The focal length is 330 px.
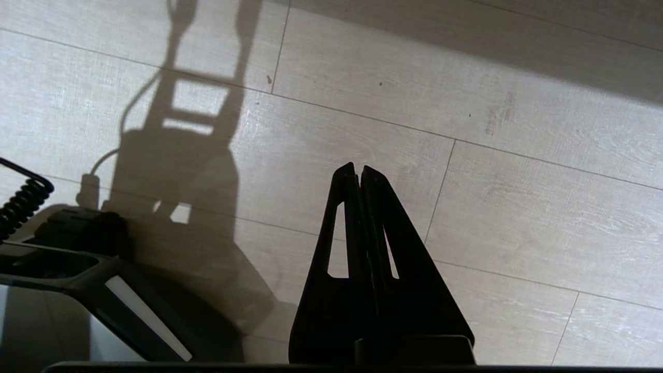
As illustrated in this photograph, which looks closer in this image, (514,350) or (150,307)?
(150,307)

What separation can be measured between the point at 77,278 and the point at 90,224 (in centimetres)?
15.2

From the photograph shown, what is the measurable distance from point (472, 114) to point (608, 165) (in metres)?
0.23

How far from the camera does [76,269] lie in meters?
0.33

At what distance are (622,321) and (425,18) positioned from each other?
1.962 ft

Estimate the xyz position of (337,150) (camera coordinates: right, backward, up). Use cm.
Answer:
(0.5, -50.5, 5.6)

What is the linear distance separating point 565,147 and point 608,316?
1.003ft

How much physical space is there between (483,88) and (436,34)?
0.11 m

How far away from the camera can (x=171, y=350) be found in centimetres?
33.7

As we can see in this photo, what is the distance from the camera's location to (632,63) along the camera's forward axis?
0.49m

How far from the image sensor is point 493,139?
50.4cm

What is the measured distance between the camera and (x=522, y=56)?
48.6cm

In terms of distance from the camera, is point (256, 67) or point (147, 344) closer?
point (147, 344)

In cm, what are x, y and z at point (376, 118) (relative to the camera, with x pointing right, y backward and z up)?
(6.3, -49.8, 10.3)

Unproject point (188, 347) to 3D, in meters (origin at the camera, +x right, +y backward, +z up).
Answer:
(-0.158, -0.362, -0.175)

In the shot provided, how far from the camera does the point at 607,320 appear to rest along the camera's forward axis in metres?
0.56

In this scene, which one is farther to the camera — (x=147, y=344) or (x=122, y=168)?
(x=122, y=168)

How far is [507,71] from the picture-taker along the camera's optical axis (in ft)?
1.60

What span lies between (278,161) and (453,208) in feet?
0.92

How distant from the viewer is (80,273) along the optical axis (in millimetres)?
317

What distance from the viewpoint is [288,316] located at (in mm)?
547
